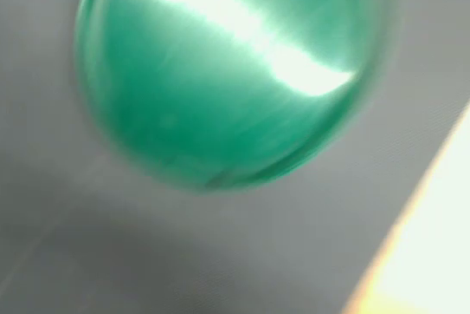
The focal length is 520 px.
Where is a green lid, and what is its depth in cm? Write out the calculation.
Location: (228, 79)
Opposite edges: (83, 82), (367, 82)
Size in pixels = 367 - 83 = 284 px
Physical size ≈ 9.2 cm
Distance from the camera = focal length × physical size / size in pixels = 520 × 9.2 / 284 = 16.8 cm
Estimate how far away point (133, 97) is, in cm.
16.8
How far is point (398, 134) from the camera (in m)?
0.180
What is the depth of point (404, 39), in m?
0.172
